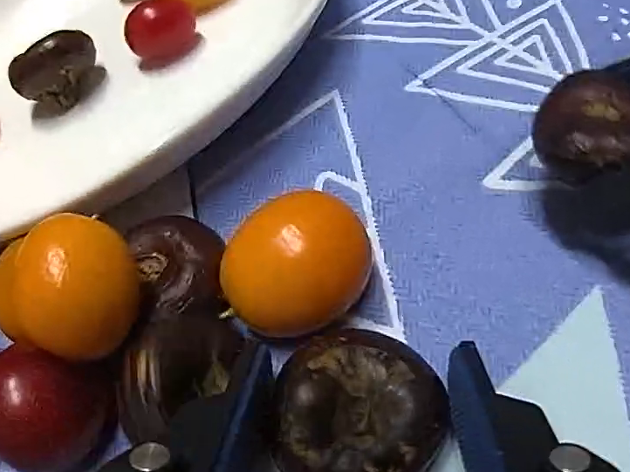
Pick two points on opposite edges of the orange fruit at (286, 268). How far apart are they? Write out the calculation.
Real size ≈ 3.9 cm
Opposite edges: (228, 302), (362, 226)
Size in pixels = sqrt((362 - 228)^2 + (302 - 226)^2) = 154 px
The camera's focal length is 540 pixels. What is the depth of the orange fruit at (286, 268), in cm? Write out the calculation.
Depth = focal length * real size / size in pixels = 540 * 3.9 / 154 = 13.7 cm
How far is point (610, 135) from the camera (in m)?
0.13
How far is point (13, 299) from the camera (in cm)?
11.1
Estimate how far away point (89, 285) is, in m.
0.11
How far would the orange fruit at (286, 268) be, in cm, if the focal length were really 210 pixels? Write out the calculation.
Depth = focal length * real size / size in pixels = 210 * 3.9 / 154 = 5.3 cm
